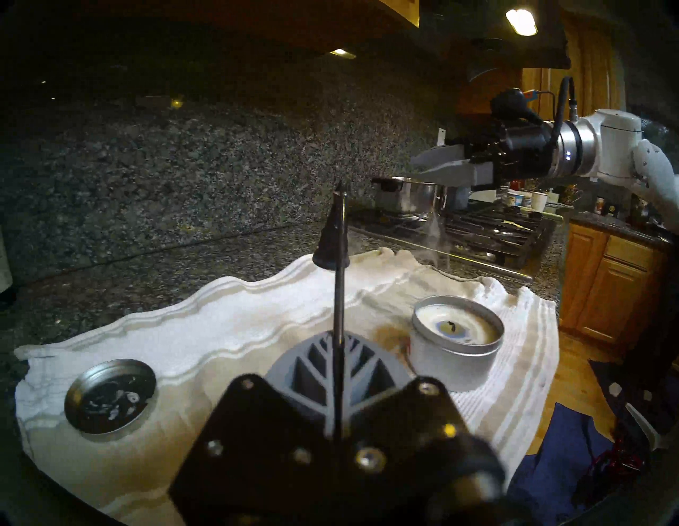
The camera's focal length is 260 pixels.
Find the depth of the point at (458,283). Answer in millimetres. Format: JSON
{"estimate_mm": 402}

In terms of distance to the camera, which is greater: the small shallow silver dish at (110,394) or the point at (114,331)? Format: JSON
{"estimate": "point at (114,331)"}

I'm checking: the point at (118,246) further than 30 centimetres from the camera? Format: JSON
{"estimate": true}

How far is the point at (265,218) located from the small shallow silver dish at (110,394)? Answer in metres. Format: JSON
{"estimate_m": 0.520}

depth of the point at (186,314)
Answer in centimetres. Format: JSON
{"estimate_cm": 28.8}

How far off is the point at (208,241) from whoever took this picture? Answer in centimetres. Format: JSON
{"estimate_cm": 55.2}

